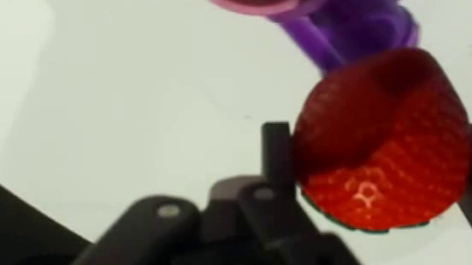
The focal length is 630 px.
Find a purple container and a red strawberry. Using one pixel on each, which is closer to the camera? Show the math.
Purple container: at (360, 26), depth ≈ 23.7 cm
Red strawberry: at (383, 141), depth ≈ 13.6 cm
Comparison: 13.6 < 23.7
Closer: red strawberry
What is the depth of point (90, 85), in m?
0.33
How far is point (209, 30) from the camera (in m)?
0.29
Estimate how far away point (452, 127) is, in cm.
14.1
